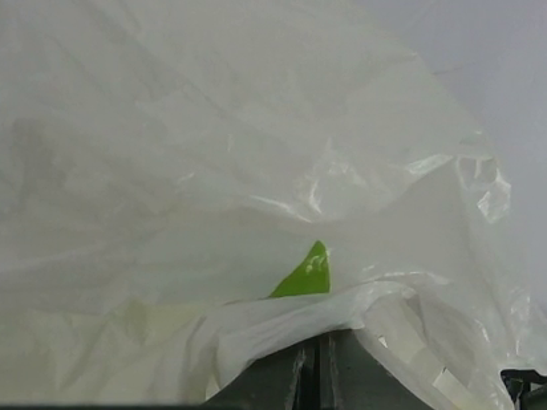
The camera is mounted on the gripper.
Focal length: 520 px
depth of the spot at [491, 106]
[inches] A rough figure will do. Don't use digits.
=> nineteen inches
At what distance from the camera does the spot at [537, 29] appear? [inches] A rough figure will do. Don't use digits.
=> seventeen inches
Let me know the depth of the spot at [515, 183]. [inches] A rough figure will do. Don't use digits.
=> twenty-two inches
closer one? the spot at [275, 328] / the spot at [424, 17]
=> the spot at [275, 328]
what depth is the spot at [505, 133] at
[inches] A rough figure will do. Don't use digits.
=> twenty inches
